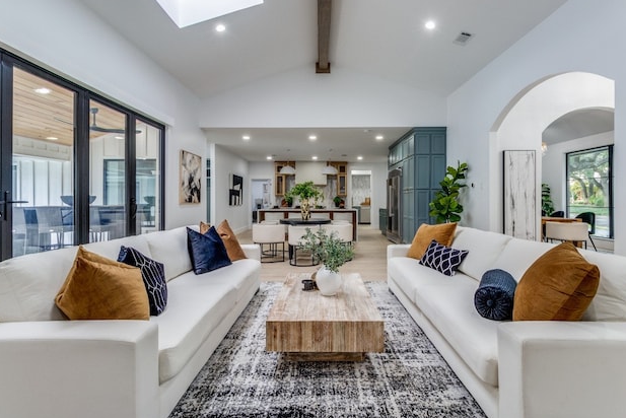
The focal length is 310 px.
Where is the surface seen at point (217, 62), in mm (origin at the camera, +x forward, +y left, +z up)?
(4824, 1492, 2294)

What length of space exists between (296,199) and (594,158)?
7.97m

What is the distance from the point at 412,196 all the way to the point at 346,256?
13.9 feet

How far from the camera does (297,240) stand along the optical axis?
548cm

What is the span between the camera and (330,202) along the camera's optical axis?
11348 millimetres

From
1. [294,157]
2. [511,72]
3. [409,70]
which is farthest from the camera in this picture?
[294,157]

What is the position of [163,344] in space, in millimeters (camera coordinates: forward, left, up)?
(1544, 745, -676)

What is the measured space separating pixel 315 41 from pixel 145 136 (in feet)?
9.91

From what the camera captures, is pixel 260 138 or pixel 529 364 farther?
pixel 260 138

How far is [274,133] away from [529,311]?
19.2 feet

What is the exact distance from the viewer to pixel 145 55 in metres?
3.97

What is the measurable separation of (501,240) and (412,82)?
4.03 meters

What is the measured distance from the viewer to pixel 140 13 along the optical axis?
10.7 ft

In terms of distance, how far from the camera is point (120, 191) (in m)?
3.72

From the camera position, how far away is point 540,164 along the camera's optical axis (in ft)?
15.6

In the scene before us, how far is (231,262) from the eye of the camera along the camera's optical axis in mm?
3363

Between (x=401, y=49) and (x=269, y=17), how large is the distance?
2.05m

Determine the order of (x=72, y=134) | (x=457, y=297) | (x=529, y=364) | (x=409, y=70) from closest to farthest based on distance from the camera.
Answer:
(x=529, y=364), (x=457, y=297), (x=72, y=134), (x=409, y=70)

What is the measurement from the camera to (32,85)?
101 inches

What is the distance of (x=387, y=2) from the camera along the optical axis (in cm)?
376

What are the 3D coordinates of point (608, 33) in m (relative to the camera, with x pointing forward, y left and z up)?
(2.53, -2.44, 1.45)

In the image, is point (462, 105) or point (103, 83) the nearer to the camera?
point (103, 83)

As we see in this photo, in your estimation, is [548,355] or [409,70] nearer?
[548,355]
